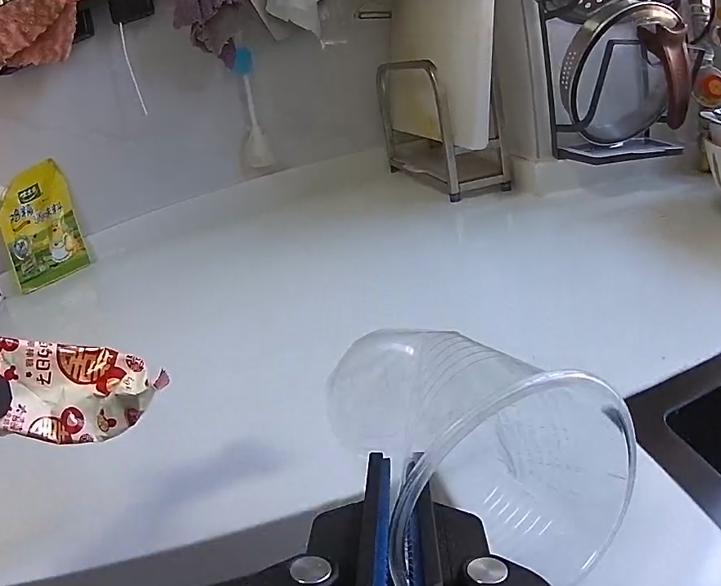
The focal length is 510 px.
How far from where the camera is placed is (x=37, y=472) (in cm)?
27.5

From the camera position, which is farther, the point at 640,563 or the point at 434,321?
the point at 434,321

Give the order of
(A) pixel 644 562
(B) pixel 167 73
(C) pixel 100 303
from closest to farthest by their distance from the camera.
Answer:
(A) pixel 644 562 → (C) pixel 100 303 → (B) pixel 167 73

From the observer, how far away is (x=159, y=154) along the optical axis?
2.237ft

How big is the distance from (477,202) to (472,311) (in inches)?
9.98

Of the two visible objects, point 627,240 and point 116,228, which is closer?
point 627,240

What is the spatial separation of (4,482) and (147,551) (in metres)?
0.159

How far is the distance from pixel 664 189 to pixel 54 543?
68.4cm

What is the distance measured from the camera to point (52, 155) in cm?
63.3

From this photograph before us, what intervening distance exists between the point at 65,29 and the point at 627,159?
0.709 m

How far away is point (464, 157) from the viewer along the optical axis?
60.7cm

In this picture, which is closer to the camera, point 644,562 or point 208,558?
point 644,562

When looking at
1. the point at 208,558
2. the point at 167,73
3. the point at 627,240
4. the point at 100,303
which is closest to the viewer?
the point at 208,558

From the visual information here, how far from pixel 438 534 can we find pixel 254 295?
0.376 metres

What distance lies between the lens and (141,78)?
24.90 inches

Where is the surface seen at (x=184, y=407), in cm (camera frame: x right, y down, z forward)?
(-11.7, 7.2, 31.2)

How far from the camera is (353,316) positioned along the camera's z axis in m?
0.377

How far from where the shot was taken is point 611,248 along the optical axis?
1.332ft

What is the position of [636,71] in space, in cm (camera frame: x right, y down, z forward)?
(28.9, -25.0, 44.9)

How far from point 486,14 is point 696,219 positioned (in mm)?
303

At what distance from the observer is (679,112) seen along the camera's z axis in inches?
16.77

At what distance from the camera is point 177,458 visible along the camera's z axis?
0.267m

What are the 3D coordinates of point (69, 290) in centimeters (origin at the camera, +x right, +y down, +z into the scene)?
(-39.2, -1.4, 60.2)
